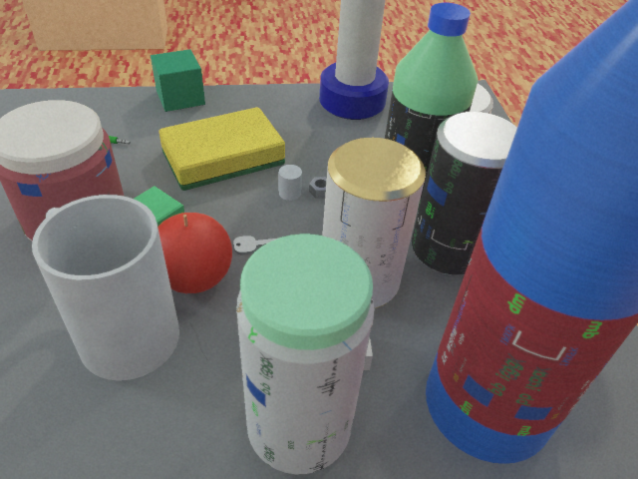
Camera-wise, the nut near (318, 187) or the jar near (54, 159), which is closer? Reply in plain English.
=> Closer: the jar
Camera-wise, the spot at (78, 266) or the cube near (177, 80), which is closer? Reply in plain English.
=> Closer: the spot at (78, 266)
Camera-wise, the sponge near (221, 148) or the spot at (582, 226), which is closer? Reply in plain English.
=> Closer: the spot at (582, 226)
